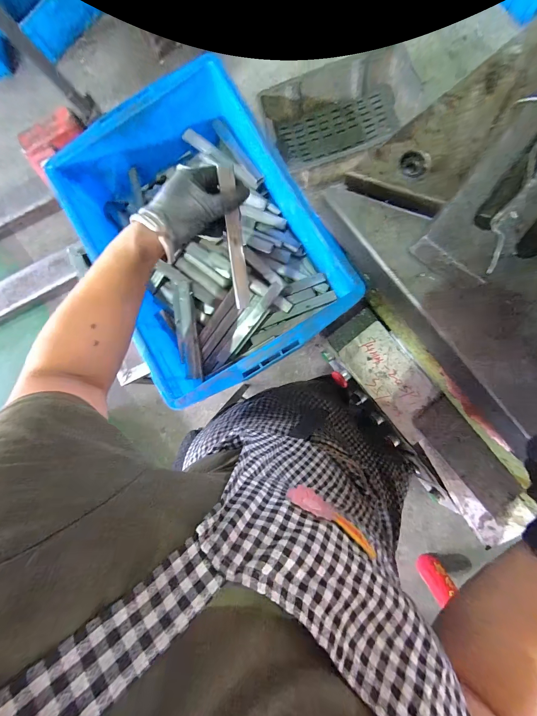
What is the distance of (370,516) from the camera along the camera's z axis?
0.33m

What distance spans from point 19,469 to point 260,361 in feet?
1.02

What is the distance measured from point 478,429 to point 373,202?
14.75 inches

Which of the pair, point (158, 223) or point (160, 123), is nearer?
point (158, 223)

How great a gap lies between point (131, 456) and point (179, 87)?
66.5 cm

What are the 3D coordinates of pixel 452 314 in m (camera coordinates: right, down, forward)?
(0.226, -0.053, 0.356)

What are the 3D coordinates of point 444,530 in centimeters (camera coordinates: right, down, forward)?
(69.9, 68.5, 115.0)

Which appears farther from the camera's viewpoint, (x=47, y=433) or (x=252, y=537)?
(x=47, y=433)

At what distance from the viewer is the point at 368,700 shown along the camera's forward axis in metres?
0.15

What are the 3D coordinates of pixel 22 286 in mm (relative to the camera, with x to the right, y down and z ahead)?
(-1231, -360, 1448)

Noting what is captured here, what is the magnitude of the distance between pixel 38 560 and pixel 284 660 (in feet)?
0.44

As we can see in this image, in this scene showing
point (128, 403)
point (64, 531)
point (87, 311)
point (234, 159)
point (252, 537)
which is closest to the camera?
point (64, 531)

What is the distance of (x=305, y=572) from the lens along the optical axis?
167mm

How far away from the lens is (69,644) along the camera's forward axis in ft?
0.35

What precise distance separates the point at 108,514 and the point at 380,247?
38.9cm

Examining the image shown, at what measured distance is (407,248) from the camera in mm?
364

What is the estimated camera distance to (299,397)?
54.1 cm

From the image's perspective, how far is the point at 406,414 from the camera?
491 millimetres

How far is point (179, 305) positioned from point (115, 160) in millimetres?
308

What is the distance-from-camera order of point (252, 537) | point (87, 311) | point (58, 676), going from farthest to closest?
point (87, 311)
point (252, 537)
point (58, 676)

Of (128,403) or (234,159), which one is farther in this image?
(128,403)

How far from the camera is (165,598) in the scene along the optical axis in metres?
0.13

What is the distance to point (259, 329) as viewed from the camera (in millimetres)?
547
